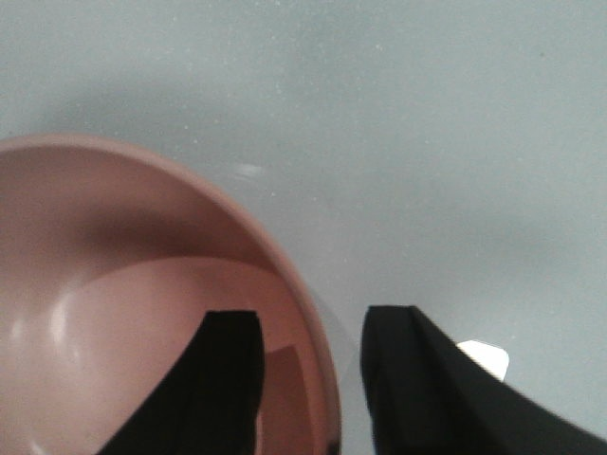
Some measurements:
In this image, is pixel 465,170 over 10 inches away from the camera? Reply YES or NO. NO
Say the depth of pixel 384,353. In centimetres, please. ~9.6 centimetres
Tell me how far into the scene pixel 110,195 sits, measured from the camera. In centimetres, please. ~13.9 centimetres
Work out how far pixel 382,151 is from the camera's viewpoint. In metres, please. ~0.159 metres
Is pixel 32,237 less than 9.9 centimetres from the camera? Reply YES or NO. NO
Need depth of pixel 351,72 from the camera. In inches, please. ~6.3 inches
